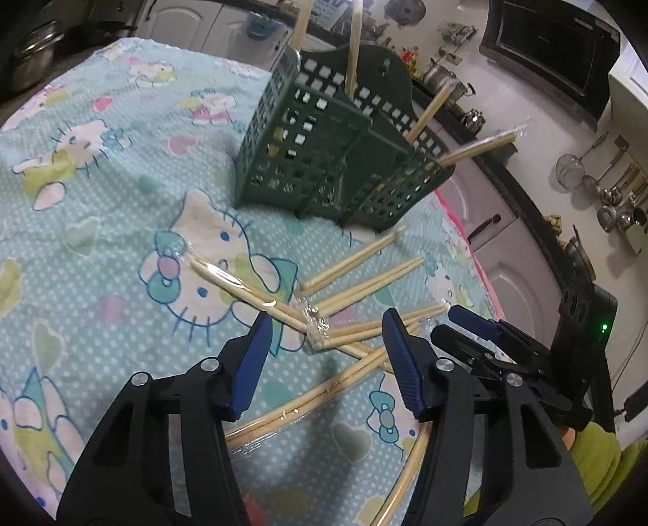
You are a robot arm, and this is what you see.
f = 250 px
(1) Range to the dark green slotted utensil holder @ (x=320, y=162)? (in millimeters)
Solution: 174 millimetres
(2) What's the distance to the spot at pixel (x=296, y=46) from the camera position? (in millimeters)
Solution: 136 millimetres
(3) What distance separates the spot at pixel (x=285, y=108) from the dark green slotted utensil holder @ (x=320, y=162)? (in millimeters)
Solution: 53 millimetres
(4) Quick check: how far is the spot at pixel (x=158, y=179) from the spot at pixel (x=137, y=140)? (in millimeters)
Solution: 64 millimetres
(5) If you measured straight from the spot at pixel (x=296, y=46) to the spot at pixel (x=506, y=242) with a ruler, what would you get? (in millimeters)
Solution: 578 millimetres
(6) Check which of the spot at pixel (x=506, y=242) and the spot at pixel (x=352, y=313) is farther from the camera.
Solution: The spot at pixel (x=506, y=242)
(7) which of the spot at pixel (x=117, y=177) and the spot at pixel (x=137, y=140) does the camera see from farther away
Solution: The spot at pixel (x=137, y=140)
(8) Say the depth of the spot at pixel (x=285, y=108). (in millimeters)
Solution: 129 millimetres
